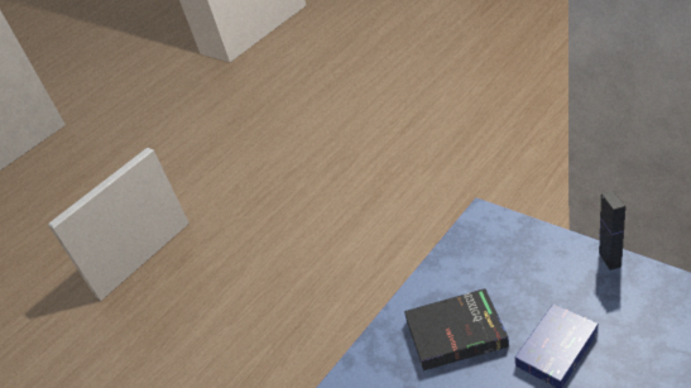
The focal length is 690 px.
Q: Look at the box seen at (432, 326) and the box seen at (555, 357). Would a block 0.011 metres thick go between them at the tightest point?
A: Yep.
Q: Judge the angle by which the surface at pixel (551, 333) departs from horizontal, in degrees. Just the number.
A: 0
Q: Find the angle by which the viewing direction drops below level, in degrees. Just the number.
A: 41
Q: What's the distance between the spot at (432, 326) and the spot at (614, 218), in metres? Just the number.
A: 0.251
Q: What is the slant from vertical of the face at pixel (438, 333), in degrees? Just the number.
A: 90
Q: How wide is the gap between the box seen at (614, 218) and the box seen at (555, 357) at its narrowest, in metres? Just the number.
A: 0.094
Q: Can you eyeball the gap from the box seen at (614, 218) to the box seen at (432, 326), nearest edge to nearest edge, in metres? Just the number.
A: 0.158
